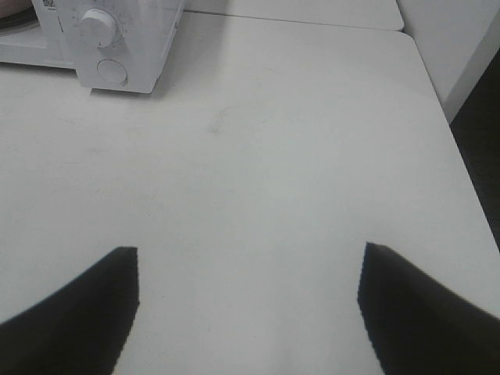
how far do the fingers have to go forward to get to the knob near (x=98, y=28)
Give it in cm. Roughly is fine. Say it as you would aloud.
Thirty-six centimetres

How should the jaws travel relative to themselves to get to the round button near (x=112, y=72) in cm? Roughly is fine. Say it as you would aloud.
Sixteen centimetres to the left; one centimetre up; forty centimetres forward

Relative to the gripper's current aim, how far over and up or down is the knob near (x=98, y=28) in cm? Roughly is fine. Say it as you would aloud.
Sixteen centimetres to the left; seven centimetres up

